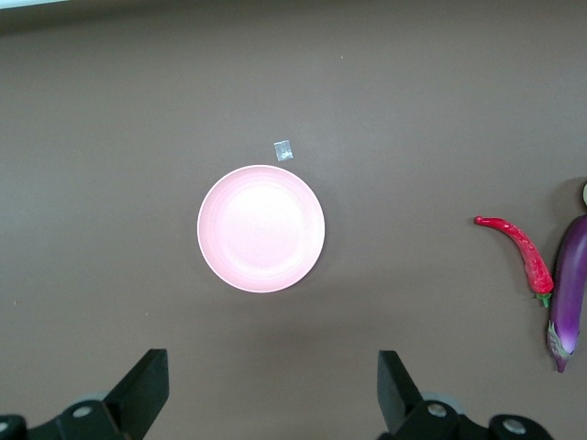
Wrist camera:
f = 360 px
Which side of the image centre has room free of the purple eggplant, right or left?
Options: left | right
left
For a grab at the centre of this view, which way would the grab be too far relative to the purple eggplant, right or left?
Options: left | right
left
